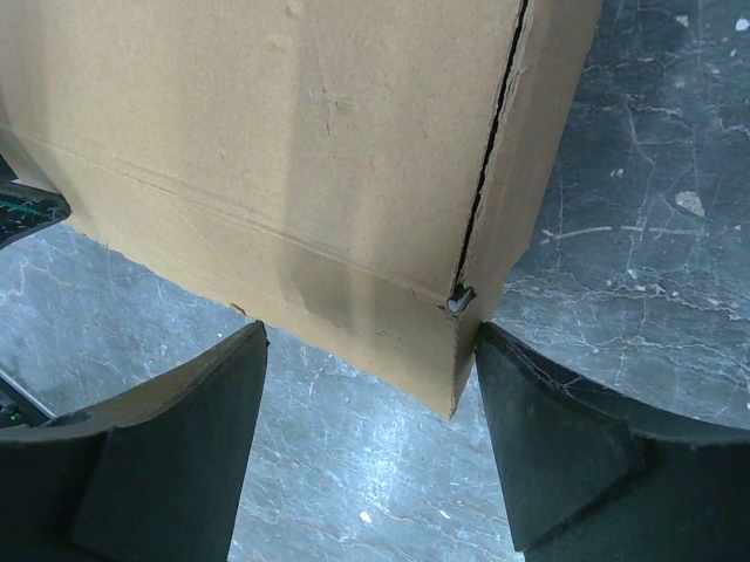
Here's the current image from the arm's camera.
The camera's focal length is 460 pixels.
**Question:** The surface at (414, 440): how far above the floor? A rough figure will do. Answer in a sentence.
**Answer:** Relative to the floor, the height of the surface at (414, 440) is 0 inches.

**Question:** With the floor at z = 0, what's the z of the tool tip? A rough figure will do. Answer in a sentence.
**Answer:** To bring its tips level with the floor, the hand must descend 2 inches.

